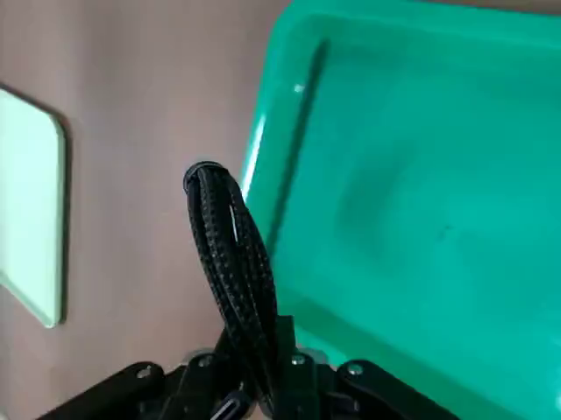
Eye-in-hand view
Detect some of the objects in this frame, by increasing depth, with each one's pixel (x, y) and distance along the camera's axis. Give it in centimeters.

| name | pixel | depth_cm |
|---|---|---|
| green plastic tray | [401, 180] | 24.6 |
| light green cutting board | [32, 153] | 51.6 |

